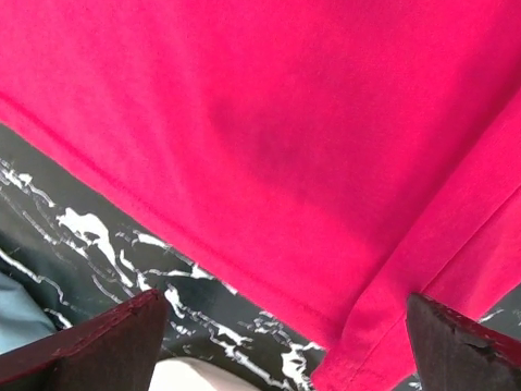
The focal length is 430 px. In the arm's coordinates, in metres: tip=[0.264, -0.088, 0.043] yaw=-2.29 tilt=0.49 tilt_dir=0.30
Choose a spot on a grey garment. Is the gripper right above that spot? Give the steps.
Grey garment: at (14, 321)
Going straight down, the gripper lands at: (319, 252)
Gap right in the image ≈ -0.230 m
Gap up in the image ≈ -0.127 m
Image right, in the arm's axes = (cos(yaw), sin(yaw)) = (cos(-2.29), sin(-2.29)) = (-0.659, -0.752)
Image up, in the arm's axes = (-sin(yaw), cos(yaw)) = (0.752, -0.659)
Move = gap right × image right + gap up × image up = -0.230 × (-0.659, -0.752) + (-0.127) × (0.752, -0.659) = (0.056, 0.257) m
Goal = tip + move = (0.264, -0.088) + (0.056, 0.257) = (0.320, 0.169) m
Length of the move = √(0.056² + 0.257²) = 0.263 m
Lined up (within 0.02 m)? 0.263 ≥ 0.02, so no
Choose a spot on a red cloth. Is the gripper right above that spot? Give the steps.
Red cloth: at (350, 145)
Going straight down, the gripper lands at: (319, 252)
Gap right in the image ≈ 0.009 m
Gap up in the image ≈ 0.048 m
Image right, in the arm's axes = (cos(yaw), sin(yaw)) = (cos(-2.29), sin(-2.29)) = (-0.659, -0.752)
Image up, in the arm's axes = (-sin(yaw), cos(yaw)) = (0.752, -0.659)
Move = gap right × image right + gap up × image up = 0.009 × (-0.659, -0.752) + 0.048 × (0.752, -0.659) = (0.030, -0.038) m
Goal = tip + move = (0.264, -0.088) + (0.030, -0.038) = (0.294, -0.126) m
Length of the move = √(0.030² + (-0.038)²) = 0.048 m
Lined up (within 0.02 m)? 0.048 ≥ 0.02, so no
